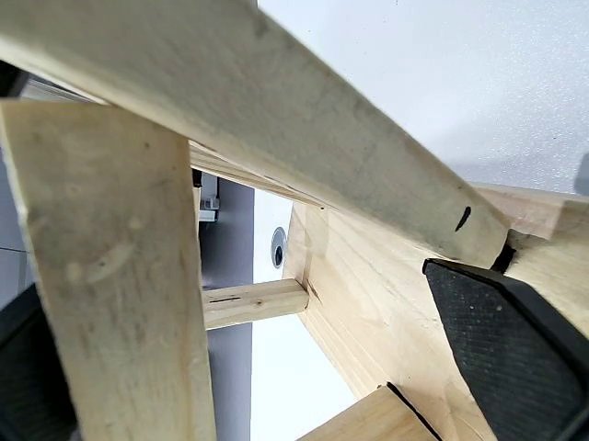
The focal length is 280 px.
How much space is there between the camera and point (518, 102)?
0.417 ft

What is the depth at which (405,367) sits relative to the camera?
5.84 inches

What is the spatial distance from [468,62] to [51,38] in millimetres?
184

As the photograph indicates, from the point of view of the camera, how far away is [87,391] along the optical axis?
0.05 meters

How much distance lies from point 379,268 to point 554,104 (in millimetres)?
106

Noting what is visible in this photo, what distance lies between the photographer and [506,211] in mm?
107

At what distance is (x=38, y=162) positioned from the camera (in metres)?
0.04

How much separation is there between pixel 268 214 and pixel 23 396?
0.41 metres

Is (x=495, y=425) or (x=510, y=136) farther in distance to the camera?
(x=510, y=136)

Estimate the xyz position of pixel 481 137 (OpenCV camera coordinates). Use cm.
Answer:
(9.5, -5.2, 14.2)

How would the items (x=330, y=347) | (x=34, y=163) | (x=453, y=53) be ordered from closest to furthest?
(x=34, y=163) → (x=453, y=53) → (x=330, y=347)

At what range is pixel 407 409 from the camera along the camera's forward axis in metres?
0.14

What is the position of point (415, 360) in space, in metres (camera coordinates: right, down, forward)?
(0.062, 0.061, 0.143)

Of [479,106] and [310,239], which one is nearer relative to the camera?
[479,106]

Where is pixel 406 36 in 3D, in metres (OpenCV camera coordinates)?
(0.076, -0.139, 0.190)

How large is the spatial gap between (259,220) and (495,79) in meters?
0.39

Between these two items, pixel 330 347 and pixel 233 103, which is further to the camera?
pixel 330 347

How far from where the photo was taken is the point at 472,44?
0.485 ft

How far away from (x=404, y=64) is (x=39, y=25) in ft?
0.70

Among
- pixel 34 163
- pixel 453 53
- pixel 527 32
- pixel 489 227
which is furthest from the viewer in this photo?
pixel 453 53

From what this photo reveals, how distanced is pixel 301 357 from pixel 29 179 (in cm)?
32.0

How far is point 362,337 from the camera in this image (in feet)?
0.60

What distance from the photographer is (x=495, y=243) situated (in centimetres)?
9.1
